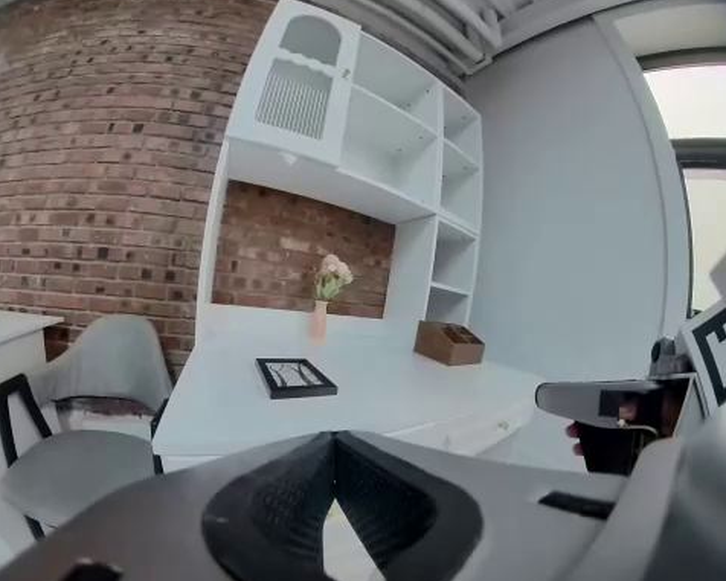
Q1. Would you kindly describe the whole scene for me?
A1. A white desk with a tall hutch of shelves and a cabinet stands against a red brick wall, next to a plain pale wall and a window. On the desk are a pink vase of flowers, a black picture frame lying flat and a brown box. A grey chair is on the left, and part of a gripper fills the bottom of the view.

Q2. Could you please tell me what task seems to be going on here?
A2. Unclear; possibly approaching a white desk.

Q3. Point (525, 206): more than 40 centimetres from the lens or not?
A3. Yes.

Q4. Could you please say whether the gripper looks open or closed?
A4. Closed, with its tips touching.

